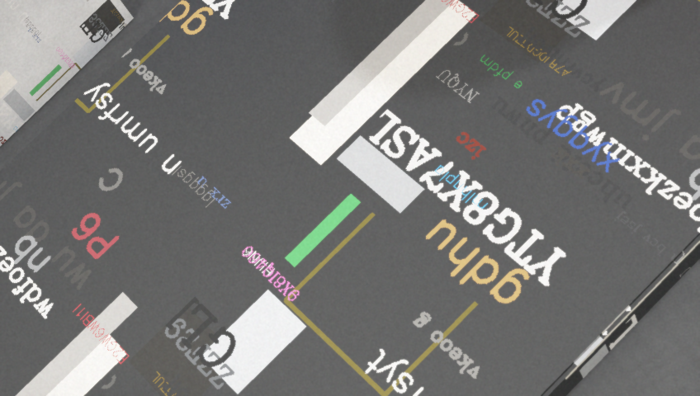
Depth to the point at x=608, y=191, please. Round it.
39 centimetres
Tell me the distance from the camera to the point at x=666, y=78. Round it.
40 centimetres
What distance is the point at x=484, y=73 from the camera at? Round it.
42 centimetres
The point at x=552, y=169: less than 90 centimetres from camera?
yes
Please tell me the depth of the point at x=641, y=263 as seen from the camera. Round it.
38 centimetres
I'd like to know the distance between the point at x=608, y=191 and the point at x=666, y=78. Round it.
3 centimetres
